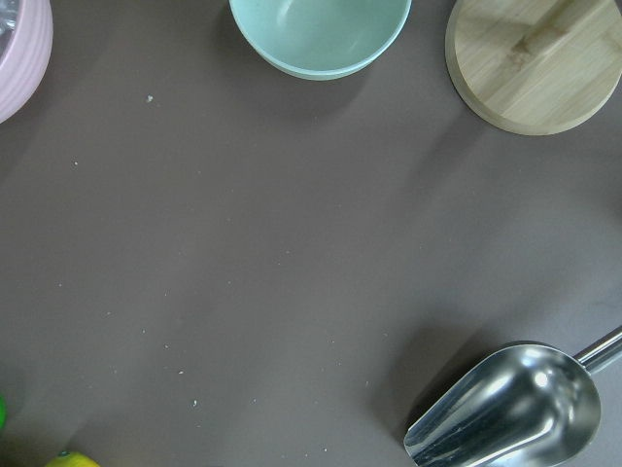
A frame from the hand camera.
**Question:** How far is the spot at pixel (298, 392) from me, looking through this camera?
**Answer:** roughly 37.0 centimeters

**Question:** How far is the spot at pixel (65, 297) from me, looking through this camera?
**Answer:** roughly 37.2 centimeters

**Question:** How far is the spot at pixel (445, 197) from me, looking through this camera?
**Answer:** roughly 37.9 centimeters

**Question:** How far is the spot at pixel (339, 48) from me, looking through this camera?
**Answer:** roughly 37.1 centimeters

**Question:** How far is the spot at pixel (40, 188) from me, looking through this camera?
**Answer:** roughly 37.5 centimeters

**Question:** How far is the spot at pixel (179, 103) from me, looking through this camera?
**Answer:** roughly 38.0 centimeters

